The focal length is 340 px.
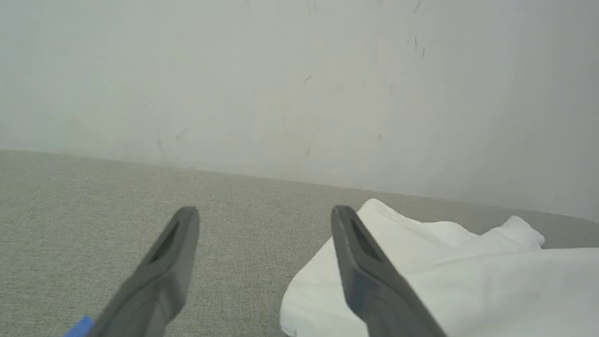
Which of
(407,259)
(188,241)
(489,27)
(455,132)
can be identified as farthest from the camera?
(455,132)

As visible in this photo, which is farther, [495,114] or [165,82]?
[495,114]

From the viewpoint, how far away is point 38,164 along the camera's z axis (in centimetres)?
38.3

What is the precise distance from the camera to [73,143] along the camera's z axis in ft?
1.832

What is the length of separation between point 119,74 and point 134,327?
55.0 cm

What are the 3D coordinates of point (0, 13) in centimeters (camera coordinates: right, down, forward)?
(-43.7, -22.8, 44.8)

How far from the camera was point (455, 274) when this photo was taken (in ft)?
0.904

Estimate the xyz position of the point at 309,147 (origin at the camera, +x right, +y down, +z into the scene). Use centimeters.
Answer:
(1.7, -3.7, 62.2)

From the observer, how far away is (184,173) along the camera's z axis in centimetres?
42.1

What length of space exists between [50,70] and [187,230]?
1.870 ft

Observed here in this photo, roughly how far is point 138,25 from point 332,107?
334mm

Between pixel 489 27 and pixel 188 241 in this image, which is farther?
pixel 489 27

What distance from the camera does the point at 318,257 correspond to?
0.946 feet

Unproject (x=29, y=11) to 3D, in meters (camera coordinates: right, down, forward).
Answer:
(-0.395, -0.231, 0.454)

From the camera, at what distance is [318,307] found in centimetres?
23.2

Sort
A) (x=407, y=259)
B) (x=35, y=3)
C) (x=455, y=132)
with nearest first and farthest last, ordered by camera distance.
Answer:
1. (x=407, y=259)
2. (x=35, y=3)
3. (x=455, y=132)

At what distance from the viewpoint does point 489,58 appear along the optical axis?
585 millimetres

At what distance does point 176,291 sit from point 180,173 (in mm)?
362

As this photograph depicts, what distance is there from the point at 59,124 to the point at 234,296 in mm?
491

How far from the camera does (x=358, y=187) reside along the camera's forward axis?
2.224 ft

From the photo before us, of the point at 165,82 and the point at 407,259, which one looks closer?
the point at 407,259

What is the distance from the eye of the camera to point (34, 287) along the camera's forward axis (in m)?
0.223

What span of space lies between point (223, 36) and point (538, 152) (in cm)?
64.3
